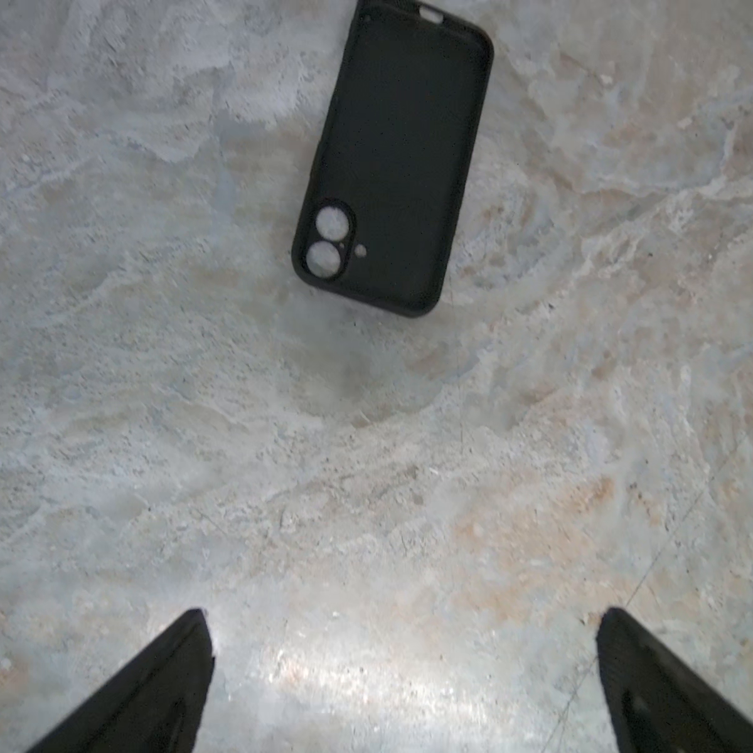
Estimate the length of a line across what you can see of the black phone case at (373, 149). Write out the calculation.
Real size ≈ 7.6 cm
Edges: (322, 136), (466, 173)
Size in the image = √((466 - 322)² + (173 - 136)²) = 149 px
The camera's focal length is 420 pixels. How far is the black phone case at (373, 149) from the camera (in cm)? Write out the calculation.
Depth = focal length · real size / size in the image = 420 · 7.6 / 149 = 21.4 cm
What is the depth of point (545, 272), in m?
0.23
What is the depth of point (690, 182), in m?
0.25
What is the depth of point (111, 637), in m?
0.18
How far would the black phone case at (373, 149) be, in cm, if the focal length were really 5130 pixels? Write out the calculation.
Depth = focal length · real size / size in the image = 5130 · 7.6 / 149 = 261.7 cm
